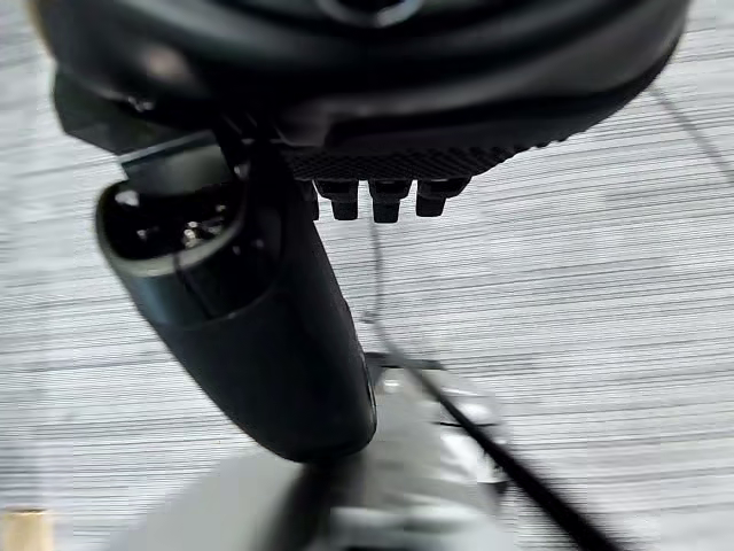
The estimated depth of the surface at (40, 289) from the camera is seven hundred eighty-eight millimetres.
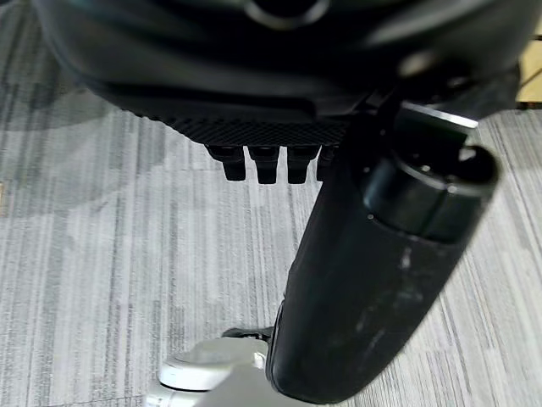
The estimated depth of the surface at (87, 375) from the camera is five hundred twelve millimetres.
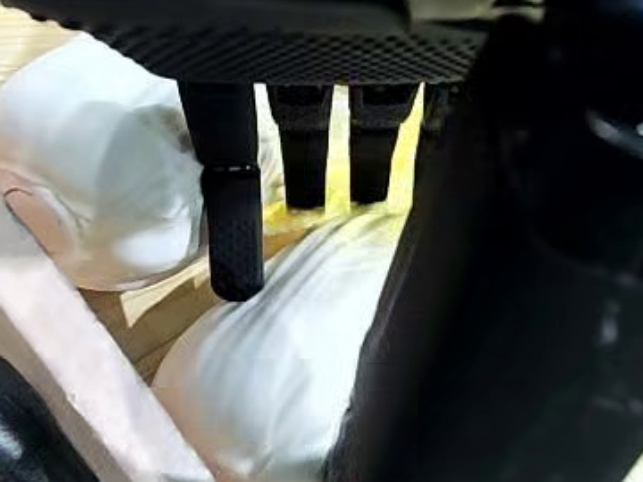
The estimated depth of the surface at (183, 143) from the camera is one hundred forty millimetres.
